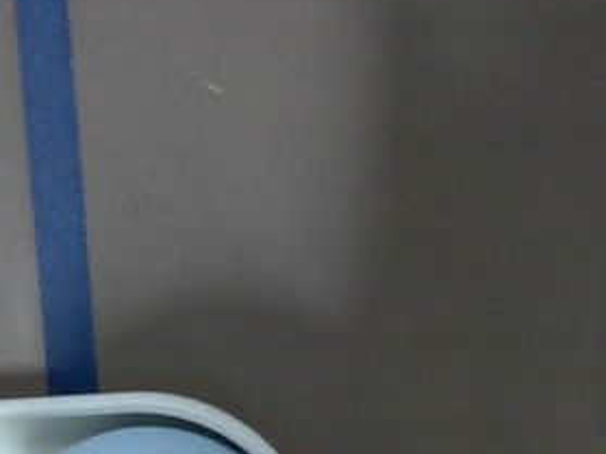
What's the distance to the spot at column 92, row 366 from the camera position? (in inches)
Somewhere near 7.7 inches.
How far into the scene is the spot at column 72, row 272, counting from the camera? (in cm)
Estimated at 19.4 centimeters.
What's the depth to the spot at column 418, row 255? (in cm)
Close to 19.5 centimeters.
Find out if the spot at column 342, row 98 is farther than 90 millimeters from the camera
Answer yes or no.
Yes.
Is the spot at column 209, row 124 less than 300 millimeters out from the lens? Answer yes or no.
Yes.
